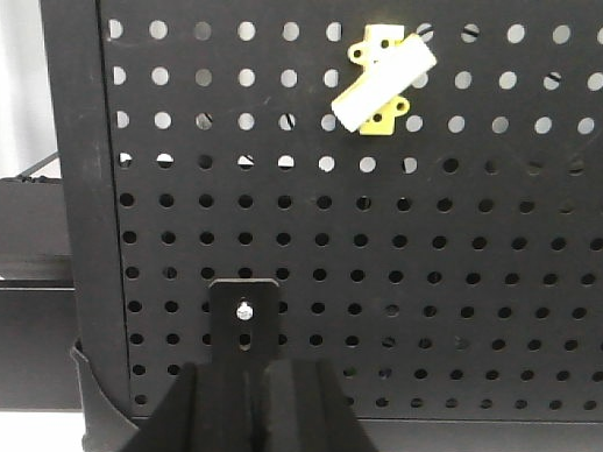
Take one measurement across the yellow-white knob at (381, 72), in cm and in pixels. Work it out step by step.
Actual size ~ 3.8 cm
Opposite edges: (348, 129), (403, 37)
Size in pixels = sqrt((403 - 348)**2 + (129 - 37)**2) = 107 px
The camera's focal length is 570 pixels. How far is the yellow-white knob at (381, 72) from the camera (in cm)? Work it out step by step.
Depth = focal length * actual size / size in pixels = 570 * 3.8 / 107 = 20.2 cm
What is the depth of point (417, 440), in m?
0.273
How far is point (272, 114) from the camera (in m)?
0.217
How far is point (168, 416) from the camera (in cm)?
8.9
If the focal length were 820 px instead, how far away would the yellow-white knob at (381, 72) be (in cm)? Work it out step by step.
Depth = focal length * actual size / size in pixels = 820 * 3.8 / 107 = 29.1 cm
